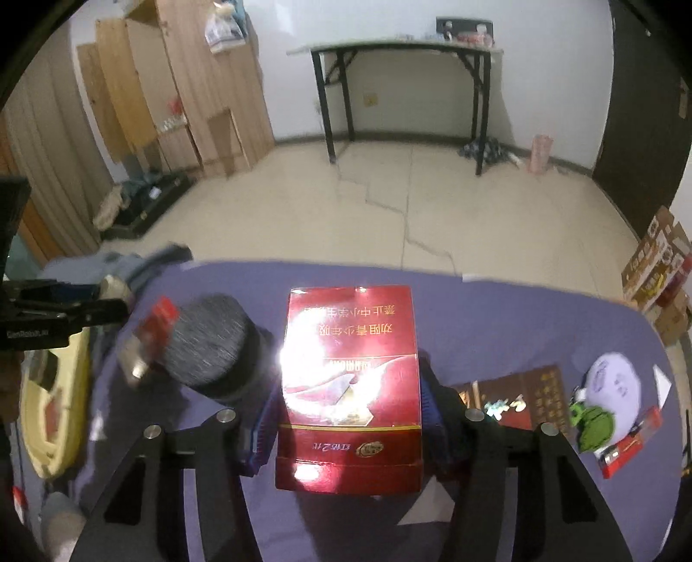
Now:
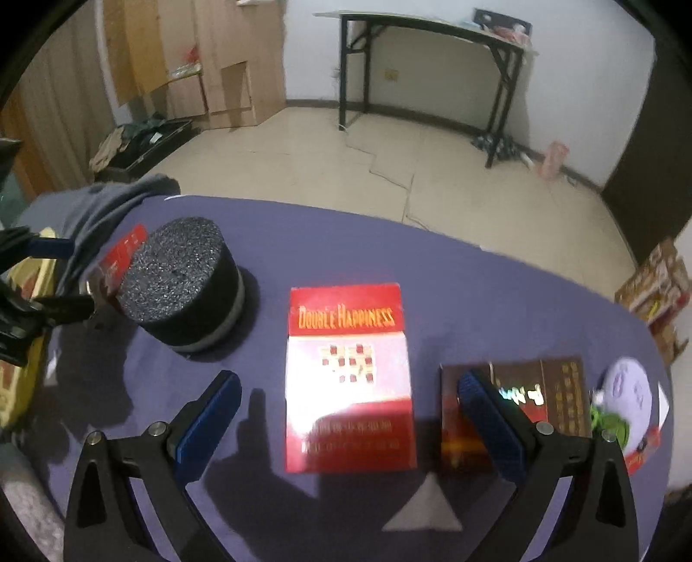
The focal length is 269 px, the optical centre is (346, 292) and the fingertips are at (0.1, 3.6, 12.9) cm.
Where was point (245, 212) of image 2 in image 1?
[255, 275]
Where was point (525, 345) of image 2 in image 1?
[509, 362]
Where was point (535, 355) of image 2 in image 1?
[517, 369]
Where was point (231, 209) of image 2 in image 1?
[245, 275]
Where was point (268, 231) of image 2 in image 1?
[277, 290]
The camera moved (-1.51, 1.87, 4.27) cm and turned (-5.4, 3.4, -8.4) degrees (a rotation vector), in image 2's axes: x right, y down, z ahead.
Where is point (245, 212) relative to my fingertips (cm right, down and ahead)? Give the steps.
In image 1: (255, 275)
Lens distortion: too large to triangulate
Depth ≈ 25.0 cm
Right of the camera ≈ -10.2 cm
Down from the camera ≈ -8.1 cm
From the fingertips = (right, down, depth) - fingertips = (-10.2, -8.1, 25.0) - (0.1, 3.6, 12.9) = (-10.3, -11.7, 12.1) cm
Between the fingers? no
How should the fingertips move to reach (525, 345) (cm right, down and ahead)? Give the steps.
In image 1: (509, 362)
Lens distortion: too large to triangulate
Depth ≈ 16.3 cm
Right of the camera ≈ 13.2 cm
Down from the camera ≈ 3.9 cm
From the fingertips = (right, down, depth) - fingertips = (13.2, 3.9, 16.3) - (0.1, 3.6, 12.9) = (13.1, 0.3, 3.4) cm
Between the fingers? no
